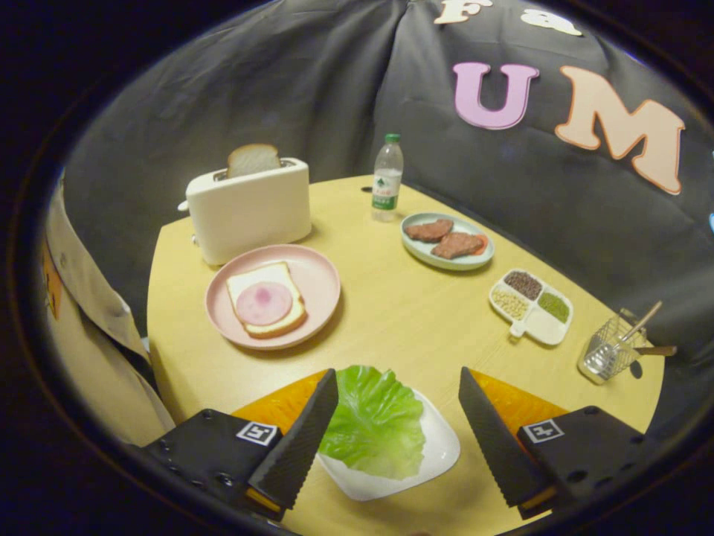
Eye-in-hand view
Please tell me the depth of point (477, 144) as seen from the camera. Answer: around 56.6 cm
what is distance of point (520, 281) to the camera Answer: around 37.5 cm
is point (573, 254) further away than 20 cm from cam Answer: yes
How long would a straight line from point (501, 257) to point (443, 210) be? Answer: around 26.6 cm
